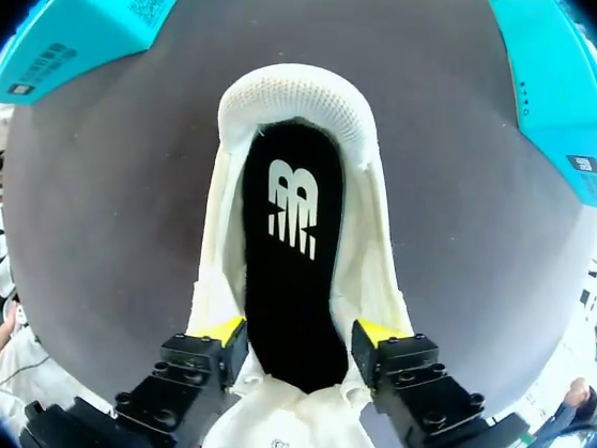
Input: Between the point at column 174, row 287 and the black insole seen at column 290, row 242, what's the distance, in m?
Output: Approximately 0.130 m.
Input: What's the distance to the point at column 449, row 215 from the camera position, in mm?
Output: That's 172 mm.
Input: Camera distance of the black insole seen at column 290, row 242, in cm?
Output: Estimated at 13.7 cm.
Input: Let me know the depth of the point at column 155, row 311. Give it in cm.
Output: Approximately 19.0 cm.
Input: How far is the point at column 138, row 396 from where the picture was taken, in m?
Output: 0.039 m, roughly.
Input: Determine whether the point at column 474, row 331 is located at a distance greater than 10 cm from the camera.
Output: yes
